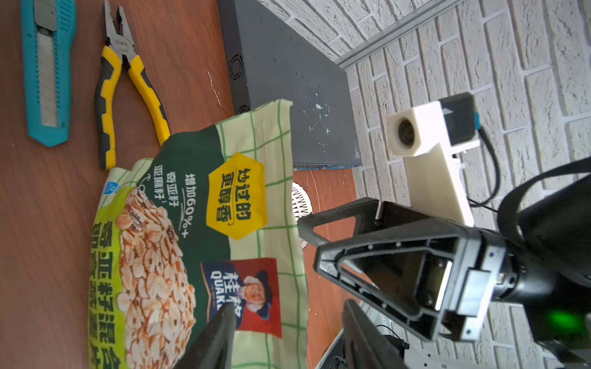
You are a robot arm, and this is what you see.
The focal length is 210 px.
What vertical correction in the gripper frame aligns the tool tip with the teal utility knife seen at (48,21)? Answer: up 133 millimeters
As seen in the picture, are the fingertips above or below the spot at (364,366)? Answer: above
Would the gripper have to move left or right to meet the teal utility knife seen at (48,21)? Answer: left
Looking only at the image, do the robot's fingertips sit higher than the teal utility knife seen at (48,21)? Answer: no
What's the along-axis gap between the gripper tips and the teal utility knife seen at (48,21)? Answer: roughly 175 millimeters
